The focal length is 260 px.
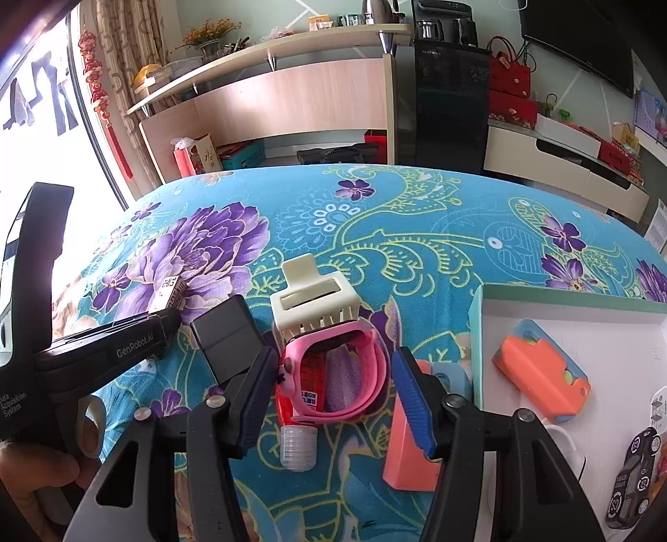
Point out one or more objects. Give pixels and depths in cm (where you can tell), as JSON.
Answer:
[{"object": "small red bottle", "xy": [302, 400], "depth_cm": 11.3}, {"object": "black block", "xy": [227, 337], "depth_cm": 14.2}, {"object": "white tray", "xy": [604, 325]}, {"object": "pink watch", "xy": [333, 375], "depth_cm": 14.8}, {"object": "toy car", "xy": [631, 479]}]

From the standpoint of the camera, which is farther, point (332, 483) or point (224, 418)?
point (332, 483)

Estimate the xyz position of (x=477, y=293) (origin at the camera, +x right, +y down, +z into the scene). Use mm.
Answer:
(87, 4, 136)

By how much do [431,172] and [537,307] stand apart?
8.59 inches

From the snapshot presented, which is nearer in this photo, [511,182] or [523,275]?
[523,275]

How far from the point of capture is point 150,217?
1.087ft

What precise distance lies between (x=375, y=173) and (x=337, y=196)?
0.07m

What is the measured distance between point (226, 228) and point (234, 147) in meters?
1.44

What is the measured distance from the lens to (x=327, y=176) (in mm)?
299

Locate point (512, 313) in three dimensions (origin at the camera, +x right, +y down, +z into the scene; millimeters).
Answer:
(124, 19, 144)

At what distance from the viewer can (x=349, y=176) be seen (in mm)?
289

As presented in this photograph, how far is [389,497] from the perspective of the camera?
0.09 m

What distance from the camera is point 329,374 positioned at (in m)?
0.15

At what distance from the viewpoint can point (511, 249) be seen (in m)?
0.19

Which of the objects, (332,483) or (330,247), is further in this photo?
(330,247)

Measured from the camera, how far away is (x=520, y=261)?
17.9 centimetres

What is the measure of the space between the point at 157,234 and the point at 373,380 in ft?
1.07

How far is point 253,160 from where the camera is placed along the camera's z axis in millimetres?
1449
